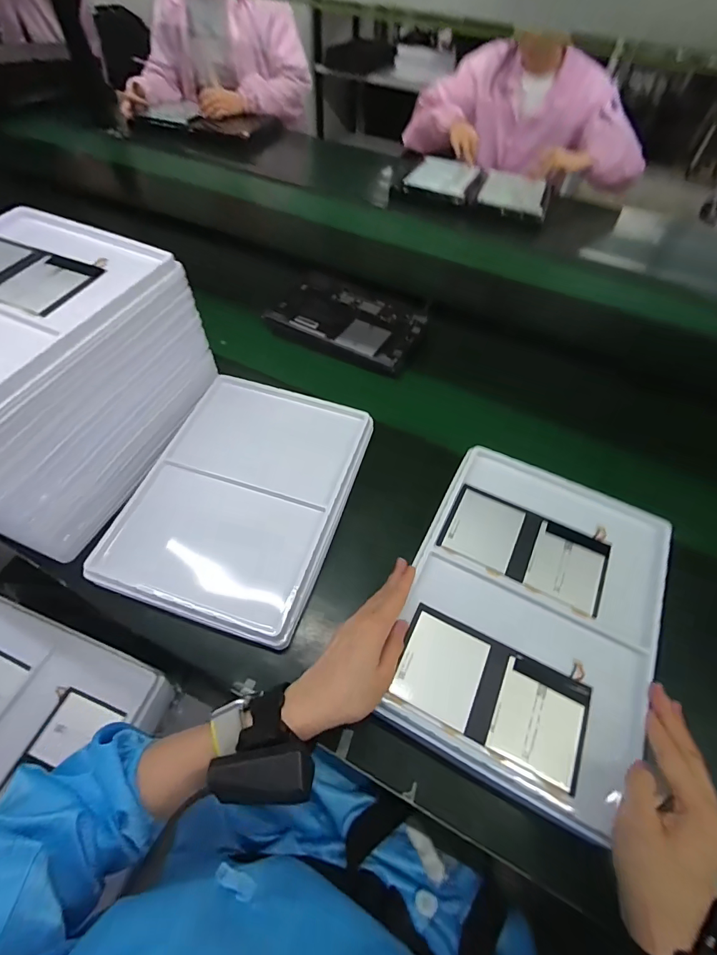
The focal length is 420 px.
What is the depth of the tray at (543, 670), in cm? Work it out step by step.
Edge pixels: (589, 488), (483, 781)
Real span ~ 32.1 cm
Apparent span = sqrt((589 - 483)**2 + (781 - 488)**2) = 312 px
Distance from the camera = focal length * real span / apparent span = 420 * 32.1 / 312 = 43.2 cm
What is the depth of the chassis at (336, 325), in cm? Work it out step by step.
Edge pixels: (283, 299), (416, 348)
Real span ~ 24.8 cm
Apparent span = sqrt((416 - 283)**2 + (348 - 299)**2) = 142 px
Distance from the camera = focal length * real span / apparent span = 420 * 24.8 / 142 = 73.4 cm
